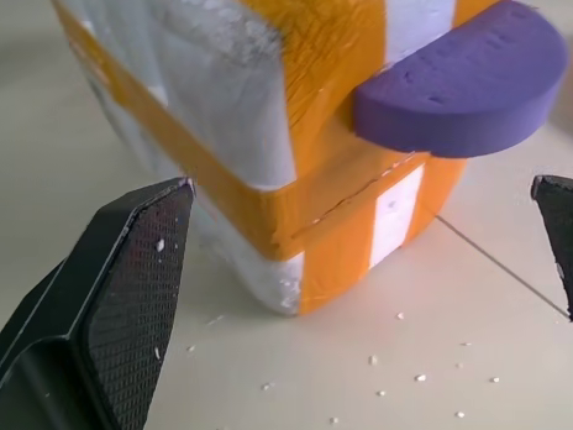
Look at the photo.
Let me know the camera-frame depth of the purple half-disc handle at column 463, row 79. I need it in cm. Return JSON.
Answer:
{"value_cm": 17.0}
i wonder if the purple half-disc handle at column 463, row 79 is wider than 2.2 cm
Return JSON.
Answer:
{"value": true}
